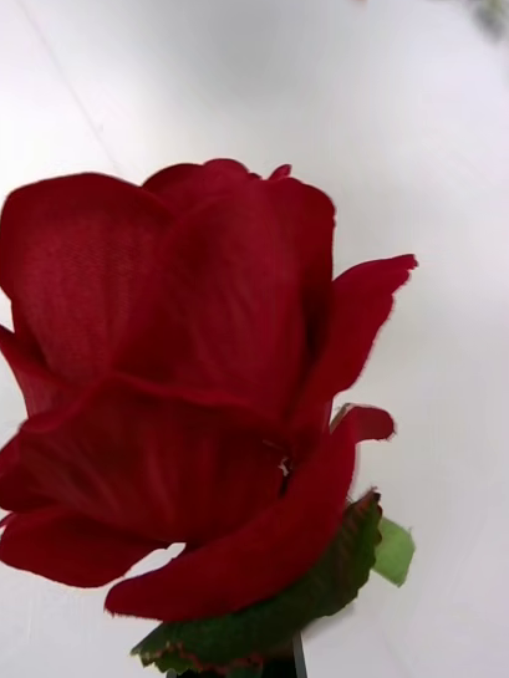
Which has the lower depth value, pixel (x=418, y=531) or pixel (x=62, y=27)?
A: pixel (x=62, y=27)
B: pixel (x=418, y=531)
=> B
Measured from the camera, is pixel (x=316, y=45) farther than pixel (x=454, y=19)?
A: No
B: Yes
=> A
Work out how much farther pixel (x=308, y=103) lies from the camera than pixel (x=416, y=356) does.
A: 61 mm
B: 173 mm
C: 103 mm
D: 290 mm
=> A
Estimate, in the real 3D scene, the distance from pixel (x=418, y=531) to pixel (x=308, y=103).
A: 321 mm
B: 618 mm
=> A
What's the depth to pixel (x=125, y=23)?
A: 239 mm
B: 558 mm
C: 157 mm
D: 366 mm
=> D
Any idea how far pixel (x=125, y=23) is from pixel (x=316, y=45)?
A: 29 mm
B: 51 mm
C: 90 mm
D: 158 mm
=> D
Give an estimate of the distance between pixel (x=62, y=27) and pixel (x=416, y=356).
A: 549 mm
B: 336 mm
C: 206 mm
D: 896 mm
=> B
